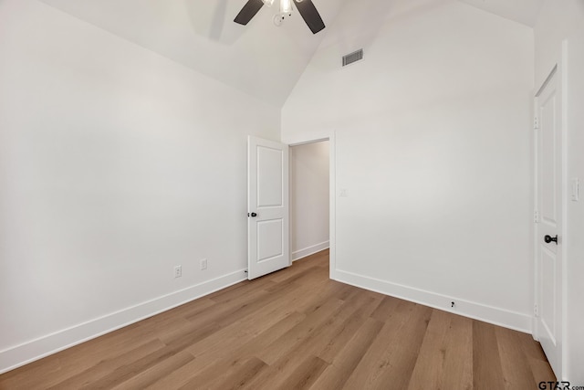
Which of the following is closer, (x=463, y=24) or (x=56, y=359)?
(x=56, y=359)

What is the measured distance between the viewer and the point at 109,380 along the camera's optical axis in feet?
5.12

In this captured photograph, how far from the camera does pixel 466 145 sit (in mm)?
2301

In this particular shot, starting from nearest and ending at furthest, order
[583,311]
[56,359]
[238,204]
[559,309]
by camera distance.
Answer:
[583,311] → [559,309] → [56,359] → [238,204]

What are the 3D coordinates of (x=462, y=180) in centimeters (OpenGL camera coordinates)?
(176, 15, -232)

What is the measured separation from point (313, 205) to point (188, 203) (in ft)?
8.52

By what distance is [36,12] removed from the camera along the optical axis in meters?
1.75

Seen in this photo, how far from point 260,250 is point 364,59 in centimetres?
301

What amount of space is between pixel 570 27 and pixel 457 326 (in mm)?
2351

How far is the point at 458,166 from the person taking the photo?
7.69ft

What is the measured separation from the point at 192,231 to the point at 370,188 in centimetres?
232

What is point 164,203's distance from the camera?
2514mm

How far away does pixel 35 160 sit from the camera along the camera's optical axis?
177 centimetres

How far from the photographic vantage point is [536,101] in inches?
75.2

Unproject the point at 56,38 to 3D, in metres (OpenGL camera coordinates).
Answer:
(-1.93, 1.28, -1.84)

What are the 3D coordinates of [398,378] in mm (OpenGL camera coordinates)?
(730, -1260, -1547)

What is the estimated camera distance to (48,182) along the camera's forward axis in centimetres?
182

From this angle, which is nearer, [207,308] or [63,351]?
[63,351]

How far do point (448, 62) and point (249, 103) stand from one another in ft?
8.26

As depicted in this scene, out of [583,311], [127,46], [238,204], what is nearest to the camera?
[583,311]

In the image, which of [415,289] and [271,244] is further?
[271,244]

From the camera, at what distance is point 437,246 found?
8.16ft

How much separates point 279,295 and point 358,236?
1.28 metres
